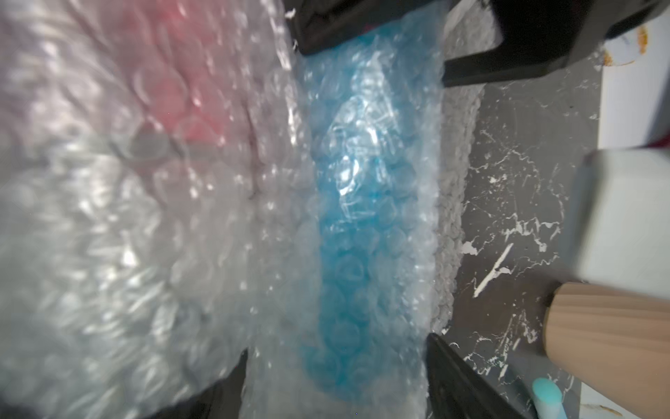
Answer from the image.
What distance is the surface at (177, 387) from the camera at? 6.3cm
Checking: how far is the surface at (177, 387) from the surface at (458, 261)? 21.7cm
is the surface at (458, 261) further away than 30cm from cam no
